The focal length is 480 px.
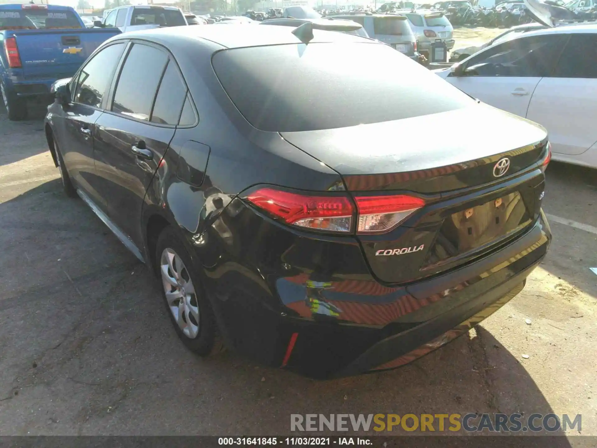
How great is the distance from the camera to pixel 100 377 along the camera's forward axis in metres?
2.59

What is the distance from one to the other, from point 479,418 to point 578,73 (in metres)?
4.03

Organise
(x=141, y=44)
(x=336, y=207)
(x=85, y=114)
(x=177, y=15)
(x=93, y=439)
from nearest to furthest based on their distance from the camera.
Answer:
1. (x=336, y=207)
2. (x=93, y=439)
3. (x=141, y=44)
4. (x=85, y=114)
5. (x=177, y=15)

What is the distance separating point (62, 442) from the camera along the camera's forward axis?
7.25 feet

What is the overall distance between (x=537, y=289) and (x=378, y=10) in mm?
38532

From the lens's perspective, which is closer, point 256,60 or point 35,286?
point 256,60

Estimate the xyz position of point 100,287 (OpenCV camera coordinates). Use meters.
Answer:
(-1.42, 0.45, 3.46)

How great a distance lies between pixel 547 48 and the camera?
5.18 m

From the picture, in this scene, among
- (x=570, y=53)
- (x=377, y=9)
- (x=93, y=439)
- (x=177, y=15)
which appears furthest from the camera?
(x=377, y=9)

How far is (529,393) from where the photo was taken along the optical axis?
2447mm

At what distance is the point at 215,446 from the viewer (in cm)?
220

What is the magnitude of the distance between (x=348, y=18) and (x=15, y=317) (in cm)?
1171

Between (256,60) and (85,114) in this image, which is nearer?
(256,60)

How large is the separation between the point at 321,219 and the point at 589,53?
4469mm

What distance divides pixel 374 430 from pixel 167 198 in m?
1.51

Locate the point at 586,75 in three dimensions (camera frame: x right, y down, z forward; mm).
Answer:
(2866, -1480, 4785)

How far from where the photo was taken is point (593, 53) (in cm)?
477

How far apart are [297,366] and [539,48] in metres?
4.90

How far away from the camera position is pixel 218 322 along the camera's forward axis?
224 centimetres

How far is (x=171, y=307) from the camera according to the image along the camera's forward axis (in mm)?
2799

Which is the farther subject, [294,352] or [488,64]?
[488,64]

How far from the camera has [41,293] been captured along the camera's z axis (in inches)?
134

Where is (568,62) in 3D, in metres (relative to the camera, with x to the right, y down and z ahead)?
(2.77, -1.66, 4.95)
